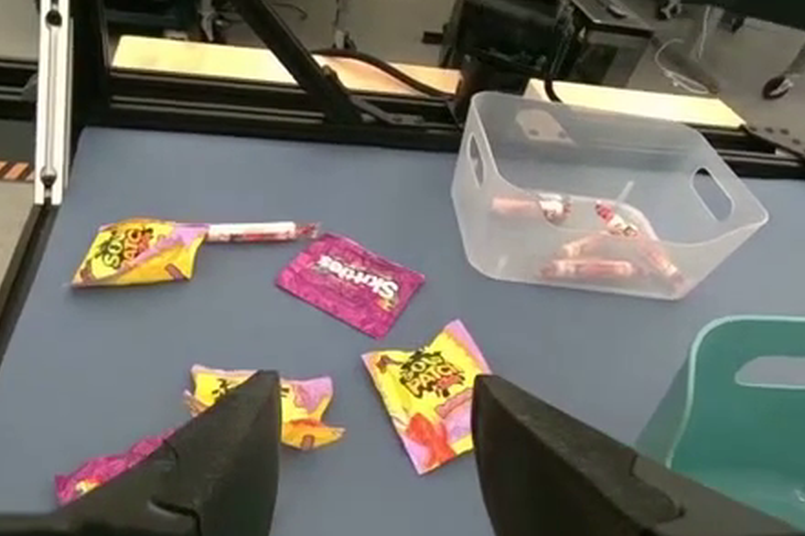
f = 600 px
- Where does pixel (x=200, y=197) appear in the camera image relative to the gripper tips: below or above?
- Above
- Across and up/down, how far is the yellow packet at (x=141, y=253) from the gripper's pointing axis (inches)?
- 5.1 inches left, 2.1 inches down
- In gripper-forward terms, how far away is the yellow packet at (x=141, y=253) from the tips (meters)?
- Around 0.267 meters
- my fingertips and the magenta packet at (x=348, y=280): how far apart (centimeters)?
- Around 29.4 centimeters
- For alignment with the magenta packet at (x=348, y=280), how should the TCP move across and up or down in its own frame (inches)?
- 0.2 inches right, 3.1 inches down
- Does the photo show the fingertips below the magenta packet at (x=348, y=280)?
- Yes
